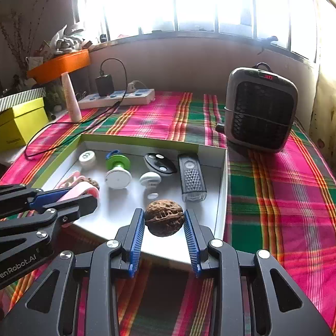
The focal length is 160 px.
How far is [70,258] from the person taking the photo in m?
0.058

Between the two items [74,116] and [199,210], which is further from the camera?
[74,116]

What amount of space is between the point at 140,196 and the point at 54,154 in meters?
0.226

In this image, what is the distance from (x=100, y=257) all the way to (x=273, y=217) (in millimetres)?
184

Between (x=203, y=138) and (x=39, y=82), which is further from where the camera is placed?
(x=39, y=82)

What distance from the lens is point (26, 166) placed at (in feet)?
0.826

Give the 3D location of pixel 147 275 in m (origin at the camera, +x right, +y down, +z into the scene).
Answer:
(-0.019, 0.100, 0.123)

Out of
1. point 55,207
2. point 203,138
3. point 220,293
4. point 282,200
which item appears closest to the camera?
point 220,293

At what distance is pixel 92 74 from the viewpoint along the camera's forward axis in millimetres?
542

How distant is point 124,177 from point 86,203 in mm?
72

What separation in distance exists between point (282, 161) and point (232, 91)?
14.6 cm

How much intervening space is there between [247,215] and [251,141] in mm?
127

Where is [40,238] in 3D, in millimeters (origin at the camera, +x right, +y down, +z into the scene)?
(-71, 39, 62)

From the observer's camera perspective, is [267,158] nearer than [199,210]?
No

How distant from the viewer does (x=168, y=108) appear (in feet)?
1.247

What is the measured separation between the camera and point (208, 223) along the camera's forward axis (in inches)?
6.21

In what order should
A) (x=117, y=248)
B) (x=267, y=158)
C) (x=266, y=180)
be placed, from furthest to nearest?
(x=267, y=158), (x=266, y=180), (x=117, y=248)

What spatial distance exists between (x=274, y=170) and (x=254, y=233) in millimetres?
118

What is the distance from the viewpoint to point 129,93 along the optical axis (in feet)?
1.381

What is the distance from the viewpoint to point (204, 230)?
90mm

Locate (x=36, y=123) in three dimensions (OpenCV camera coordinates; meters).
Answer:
(-0.417, -0.146, 0.364)

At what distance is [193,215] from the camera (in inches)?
4.18

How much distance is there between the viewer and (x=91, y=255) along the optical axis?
0.225 feet
